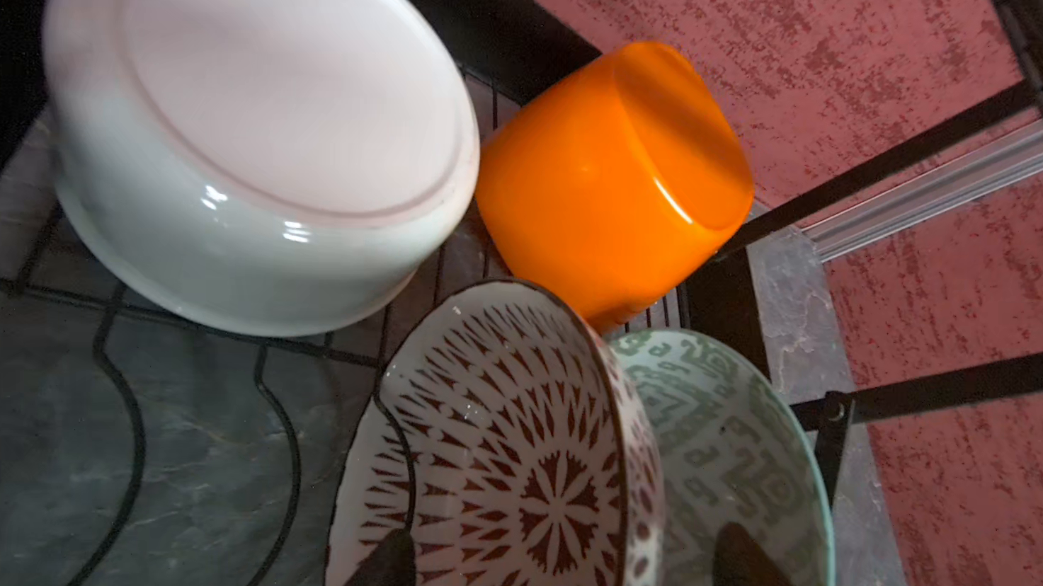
1. Suppose you trimmed away the left half of the picture. Would most of the white bowl located at (258, 96) remain?
(A) no
(B) yes
A
2. I want a half-size crop that excludes the white bowl located at (258, 96). Which half do I discard, right or left?
(A) right
(B) left
B
